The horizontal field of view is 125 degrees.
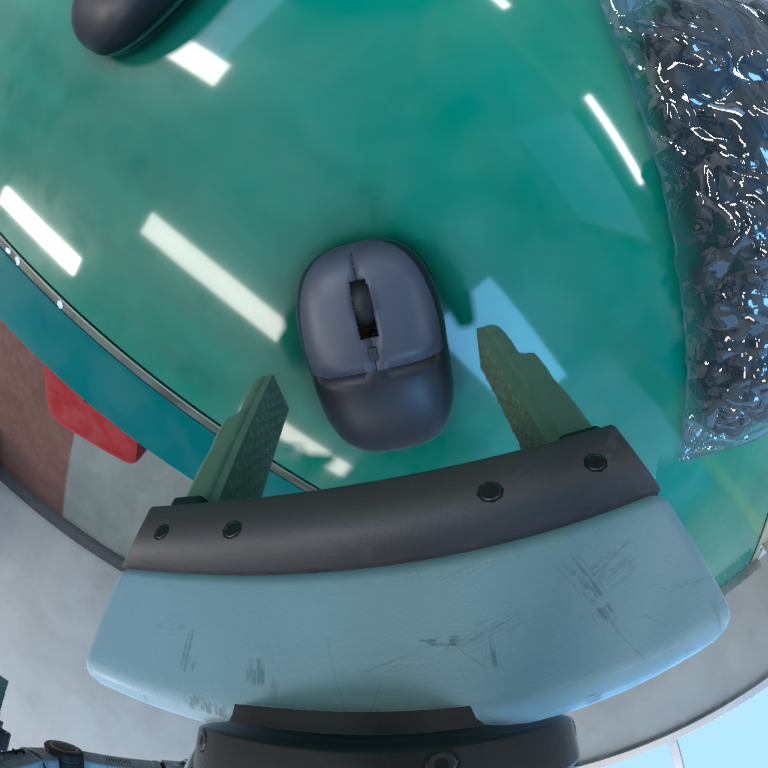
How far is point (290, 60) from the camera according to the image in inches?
3.90

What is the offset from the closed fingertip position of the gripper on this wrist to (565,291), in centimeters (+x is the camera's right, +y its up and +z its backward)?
(9.4, 4.1, -0.5)

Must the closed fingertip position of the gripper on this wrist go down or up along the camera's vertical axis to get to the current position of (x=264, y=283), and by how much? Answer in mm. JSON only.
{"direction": "up", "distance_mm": 40}

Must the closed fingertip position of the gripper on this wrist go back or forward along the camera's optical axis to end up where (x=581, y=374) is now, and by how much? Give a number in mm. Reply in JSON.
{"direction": "forward", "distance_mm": 31}

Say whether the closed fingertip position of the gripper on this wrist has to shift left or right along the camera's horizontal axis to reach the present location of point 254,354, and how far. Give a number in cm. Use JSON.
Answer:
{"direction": "left", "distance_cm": 6.3}

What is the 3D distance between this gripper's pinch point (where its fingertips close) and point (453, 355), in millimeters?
45

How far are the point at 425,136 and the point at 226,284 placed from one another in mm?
111

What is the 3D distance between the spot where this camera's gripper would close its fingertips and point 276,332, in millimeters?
54

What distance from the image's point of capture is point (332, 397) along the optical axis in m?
0.146

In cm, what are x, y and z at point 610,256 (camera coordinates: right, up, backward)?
(11.6, 6.5, -14.7)

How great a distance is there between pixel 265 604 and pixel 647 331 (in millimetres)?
225

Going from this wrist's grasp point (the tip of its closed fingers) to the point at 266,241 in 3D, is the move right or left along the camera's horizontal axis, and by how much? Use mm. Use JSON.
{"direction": "left", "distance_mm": 49}

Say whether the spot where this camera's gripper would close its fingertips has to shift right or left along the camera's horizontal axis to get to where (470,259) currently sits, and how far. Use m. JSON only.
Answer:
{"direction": "right", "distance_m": 0.042}

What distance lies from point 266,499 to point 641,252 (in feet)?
0.664

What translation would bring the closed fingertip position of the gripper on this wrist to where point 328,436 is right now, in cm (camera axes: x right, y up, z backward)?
(-2.9, -3.6, -4.8)

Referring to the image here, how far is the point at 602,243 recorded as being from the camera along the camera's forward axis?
14.4 centimetres

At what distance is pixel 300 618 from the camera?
1.72 inches

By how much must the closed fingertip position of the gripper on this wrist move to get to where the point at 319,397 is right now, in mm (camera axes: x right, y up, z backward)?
(-25, -12, -1)

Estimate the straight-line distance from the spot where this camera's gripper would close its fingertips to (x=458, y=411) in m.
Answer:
0.064

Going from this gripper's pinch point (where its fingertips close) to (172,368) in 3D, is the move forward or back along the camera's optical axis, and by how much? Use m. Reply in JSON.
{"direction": "forward", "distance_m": 0.021}
